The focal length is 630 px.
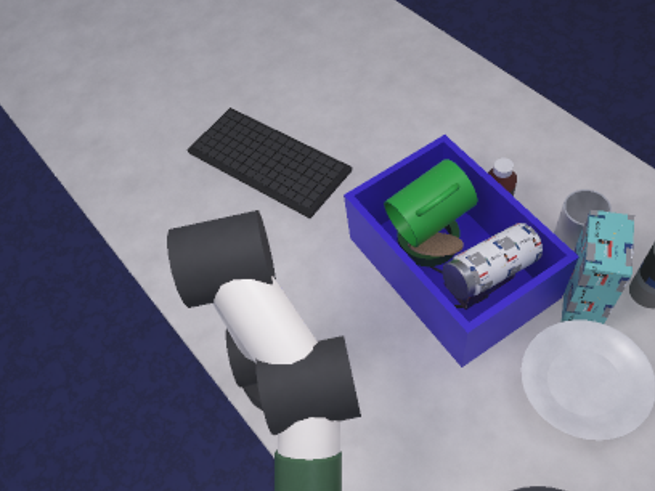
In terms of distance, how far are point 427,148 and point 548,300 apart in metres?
0.307

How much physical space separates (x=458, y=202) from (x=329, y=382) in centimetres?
43.2

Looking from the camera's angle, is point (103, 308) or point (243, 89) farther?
point (103, 308)

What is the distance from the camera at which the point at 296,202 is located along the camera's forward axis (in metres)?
1.136

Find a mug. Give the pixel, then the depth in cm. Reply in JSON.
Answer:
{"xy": [431, 202], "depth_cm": 90.7}

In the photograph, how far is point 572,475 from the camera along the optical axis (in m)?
0.834

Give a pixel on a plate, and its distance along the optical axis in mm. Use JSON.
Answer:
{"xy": [588, 379], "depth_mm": 903}

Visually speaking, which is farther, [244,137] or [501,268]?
[244,137]

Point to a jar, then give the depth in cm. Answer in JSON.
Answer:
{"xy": [492, 260], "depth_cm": 86.8}

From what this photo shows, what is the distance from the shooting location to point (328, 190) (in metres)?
1.144

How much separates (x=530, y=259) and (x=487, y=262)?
3.05 inches

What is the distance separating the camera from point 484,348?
93.7 cm

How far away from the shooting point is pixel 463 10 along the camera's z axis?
2756 mm

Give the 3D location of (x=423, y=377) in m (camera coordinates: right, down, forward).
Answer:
(0.144, 0.200, 0.938)

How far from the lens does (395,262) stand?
0.949 meters

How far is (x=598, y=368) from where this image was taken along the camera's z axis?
91.0cm

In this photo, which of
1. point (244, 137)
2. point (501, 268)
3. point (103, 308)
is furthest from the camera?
point (103, 308)

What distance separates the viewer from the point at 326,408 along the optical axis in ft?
2.047

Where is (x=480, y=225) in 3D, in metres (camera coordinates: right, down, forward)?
(0.260, -0.034, 1.072)

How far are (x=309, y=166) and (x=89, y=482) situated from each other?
1.229 metres
